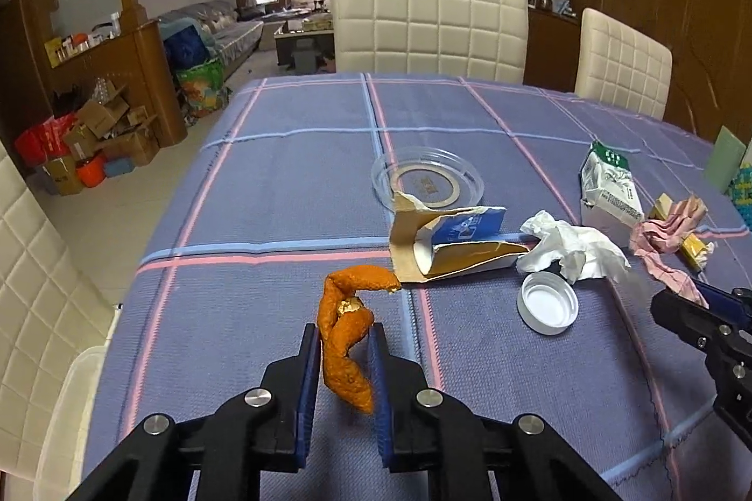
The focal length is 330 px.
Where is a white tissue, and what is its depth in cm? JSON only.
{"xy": [585, 253], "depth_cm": 16.4}
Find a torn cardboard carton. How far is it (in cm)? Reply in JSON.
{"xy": [463, 255], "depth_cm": 17.8}
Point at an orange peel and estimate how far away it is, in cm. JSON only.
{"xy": [346, 320], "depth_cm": 11.6}
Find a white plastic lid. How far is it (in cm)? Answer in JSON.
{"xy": [547, 298], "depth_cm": 17.1}
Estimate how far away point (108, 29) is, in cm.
133.5
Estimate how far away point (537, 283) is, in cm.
17.8
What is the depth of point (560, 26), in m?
1.294
